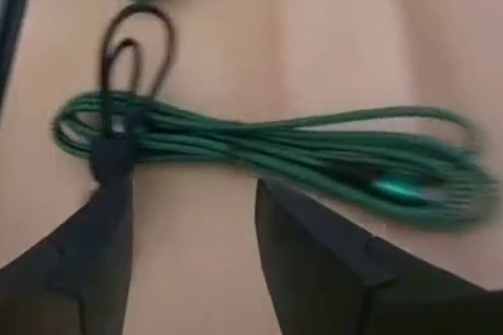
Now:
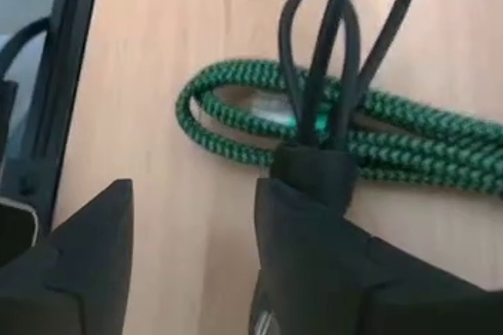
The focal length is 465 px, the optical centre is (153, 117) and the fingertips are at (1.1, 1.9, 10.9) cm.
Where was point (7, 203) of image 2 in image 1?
out of view
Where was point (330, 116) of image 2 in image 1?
[124, 122]
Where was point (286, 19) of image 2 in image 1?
[106, 61]
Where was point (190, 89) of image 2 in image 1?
[60, 115]
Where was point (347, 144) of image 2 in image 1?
[143, 141]
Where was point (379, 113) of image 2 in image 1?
[163, 120]
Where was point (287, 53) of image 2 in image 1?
[104, 84]
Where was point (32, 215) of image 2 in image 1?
out of view
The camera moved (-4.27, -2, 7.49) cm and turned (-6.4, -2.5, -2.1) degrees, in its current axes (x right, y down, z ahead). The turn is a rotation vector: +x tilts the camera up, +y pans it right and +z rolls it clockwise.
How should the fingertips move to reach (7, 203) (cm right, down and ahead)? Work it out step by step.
Same point in image 1: out of view, so can't triangulate
Depth ~ 13.5 cm
Right of the camera = (x - centre x) * depth / focal length = (7 - 153) * 13.5 / 465 = -4.2 cm
Down from the camera = (y - centre y) * depth / focal length = (203 - 117) * 13.5 / 465 = 2.5 cm
Offset = (right, down, depth) - fingertips = (-4.2, 2.5, 13.5) - (1.1, 1.9, 10.9) = (-5.3, 0.6, 2.6) cm
Would the fingertips close on that exact spot? no
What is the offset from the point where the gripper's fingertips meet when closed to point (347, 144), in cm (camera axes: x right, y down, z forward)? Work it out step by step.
Same point in image 1: (143, 141)
Lens distortion: small
With the camera's turn undone = (143, 141) rotated by (6.4, 2.5, 2.1) degrees = (163, 89)
Parallax in x = 163 - 347 = -184 px
Pixels from centre = 163 - 153 = 10 px
Depth = (focal length * move right - pixels from centre * move ahead) / parallax = (465 * (-4.27) - 10 * 7.49) / (-184) = (-1985.55 - 74.9) / (-184) = -2060.45 / (-184) = 11.2 cm
Right of the camera = (x - centre x) * depth / focal length = (347 - 153) * 11.2 / 465 = 4.7 cm
Down from the camera = (y - centre y) * depth / focal length = (144 - 117) * 11.2 / 465 = 0.7 cm
Offset = (right, down, depth) - fingertips = (4.7, 0.7, 11.2) - (1.1, 1.9, 10.9) = (3.6, -1.2, 0.3) cm
Would the fingertips close on that exact spot? maybe
